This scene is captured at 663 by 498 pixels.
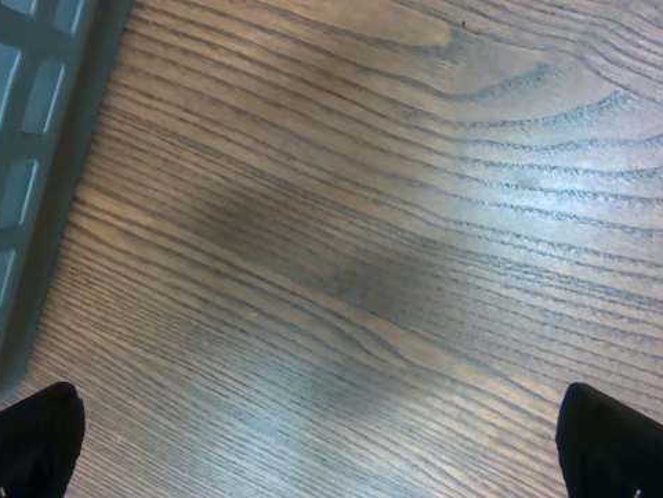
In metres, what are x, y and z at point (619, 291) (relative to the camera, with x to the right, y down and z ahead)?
(0.118, 0.017, 0.187)

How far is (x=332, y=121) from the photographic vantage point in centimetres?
19.2

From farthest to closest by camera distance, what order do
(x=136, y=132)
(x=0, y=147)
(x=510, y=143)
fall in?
1. (x=136, y=132)
2. (x=510, y=143)
3. (x=0, y=147)

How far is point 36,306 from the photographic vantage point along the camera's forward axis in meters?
0.21

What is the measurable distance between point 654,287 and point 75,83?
0.24 meters

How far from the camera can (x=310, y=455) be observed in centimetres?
21.6

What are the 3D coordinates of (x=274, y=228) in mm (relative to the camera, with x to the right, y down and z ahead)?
(-26, -9, 202)

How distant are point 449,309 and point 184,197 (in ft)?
0.43

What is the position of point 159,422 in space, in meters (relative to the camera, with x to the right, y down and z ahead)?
(-0.088, 0.089, 0.225)

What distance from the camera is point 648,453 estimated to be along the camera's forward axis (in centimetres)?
6.9

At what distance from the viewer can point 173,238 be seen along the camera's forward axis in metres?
0.21

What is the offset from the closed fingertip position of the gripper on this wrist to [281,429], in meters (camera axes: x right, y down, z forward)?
(-0.020, 0.054, 0.121)

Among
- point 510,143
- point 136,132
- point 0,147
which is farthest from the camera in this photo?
point 136,132

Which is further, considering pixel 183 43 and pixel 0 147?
pixel 183 43

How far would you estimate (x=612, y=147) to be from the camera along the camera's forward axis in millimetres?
180

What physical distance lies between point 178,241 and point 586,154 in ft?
0.59

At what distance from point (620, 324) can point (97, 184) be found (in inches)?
9.51

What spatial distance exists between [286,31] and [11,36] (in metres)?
0.10

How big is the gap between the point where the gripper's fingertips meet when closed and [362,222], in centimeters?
11.3

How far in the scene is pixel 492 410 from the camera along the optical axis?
7.91 inches

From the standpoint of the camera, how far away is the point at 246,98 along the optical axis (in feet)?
0.64

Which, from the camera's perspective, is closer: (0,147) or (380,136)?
(0,147)

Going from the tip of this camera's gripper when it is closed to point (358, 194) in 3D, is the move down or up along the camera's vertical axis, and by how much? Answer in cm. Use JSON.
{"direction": "up", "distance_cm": 5.8}

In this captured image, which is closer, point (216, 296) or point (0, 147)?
point (0, 147)

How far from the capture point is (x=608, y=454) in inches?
2.94

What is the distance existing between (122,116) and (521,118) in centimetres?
17.5

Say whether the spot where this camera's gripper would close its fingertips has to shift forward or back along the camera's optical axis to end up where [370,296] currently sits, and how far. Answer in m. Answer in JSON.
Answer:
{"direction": "forward", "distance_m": 0.106}
